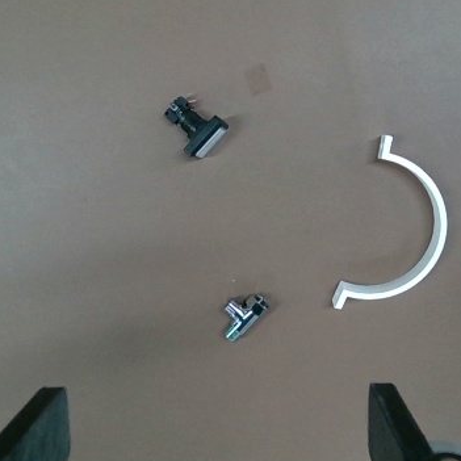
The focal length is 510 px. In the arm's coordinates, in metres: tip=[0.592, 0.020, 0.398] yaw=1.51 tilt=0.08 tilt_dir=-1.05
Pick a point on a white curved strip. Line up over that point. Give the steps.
White curved strip: pixel (347, 290)
Spot straight below the gripper: (270, 211)
Error right in the image ~ 0.083 m
Error up in the image ~ -0.086 m
Image right, in the arm's axes = (cos(yaw), sin(yaw)) = (cos(1.51), sin(1.51)) = (0.061, 0.998)
Image up, in the arm's axes = (-sin(yaw), cos(yaw)) = (-0.998, 0.061)
Move = error right * image right + error up * image up = 0.083 * (0.061, 0.998) + (-0.086) * (-0.998, 0.061) = (0.091, 0.078) m
Goal = tip + move = (0.592, 0.020) + (0.091, 0.078) = (0.683, 0.098) m
Length of the move = sqrt(0.091**2 + 0.078**2) = 0.120 m
Lined up already (within 0.02 m)? 0.120 >= 0.02, so no
